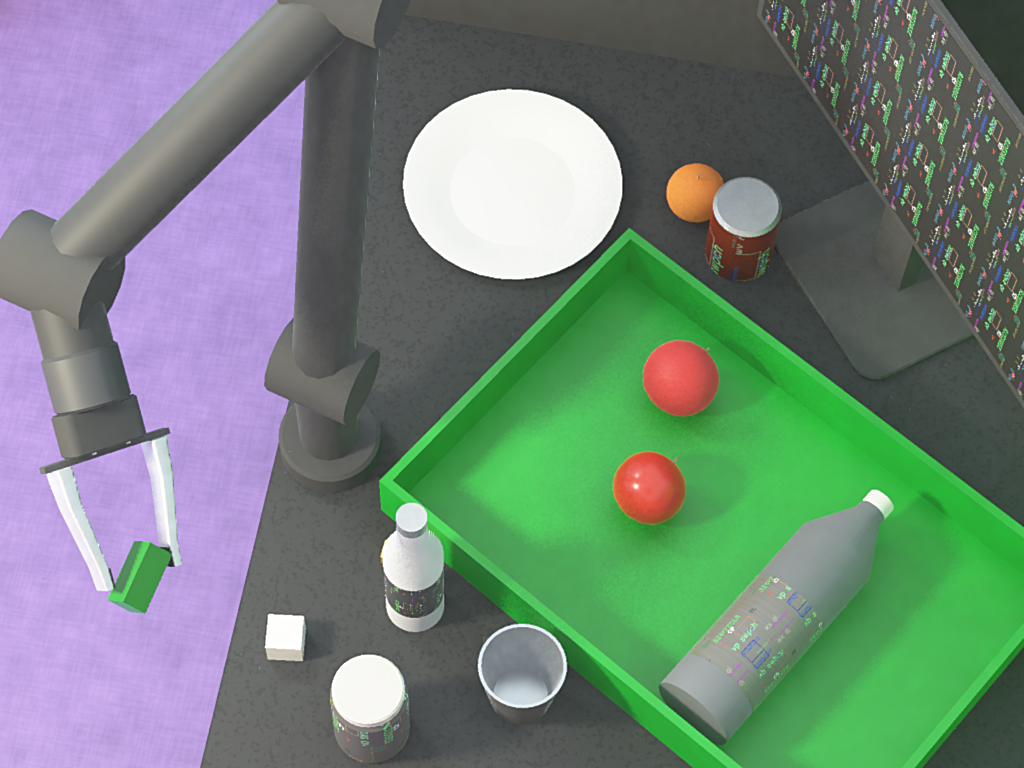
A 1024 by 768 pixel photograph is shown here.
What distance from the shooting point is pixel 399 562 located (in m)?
2.552

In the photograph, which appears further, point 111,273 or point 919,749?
point 919,749

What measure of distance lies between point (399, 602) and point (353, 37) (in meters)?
0.688

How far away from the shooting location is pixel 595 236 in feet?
9.437

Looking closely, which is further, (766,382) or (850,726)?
(766,382)

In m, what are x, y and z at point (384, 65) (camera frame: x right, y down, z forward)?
(-0.146, -0.366, 2.993)

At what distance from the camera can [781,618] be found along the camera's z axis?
2608 mm

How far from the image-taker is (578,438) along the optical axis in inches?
109.72

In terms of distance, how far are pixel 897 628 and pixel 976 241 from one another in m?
0.414

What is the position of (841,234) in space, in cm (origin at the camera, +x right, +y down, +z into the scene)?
(36.6, -16.6, 289.4)

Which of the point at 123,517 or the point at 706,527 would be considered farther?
the point at 123,517

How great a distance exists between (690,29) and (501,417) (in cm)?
50.9

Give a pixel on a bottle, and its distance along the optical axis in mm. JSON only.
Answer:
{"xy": [775, 620], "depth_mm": 2606}

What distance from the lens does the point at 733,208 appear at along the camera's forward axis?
2.791 m

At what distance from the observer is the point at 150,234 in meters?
3.670

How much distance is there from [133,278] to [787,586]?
4.409ft

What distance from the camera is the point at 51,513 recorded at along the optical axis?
3.481 m

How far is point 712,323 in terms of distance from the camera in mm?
2820
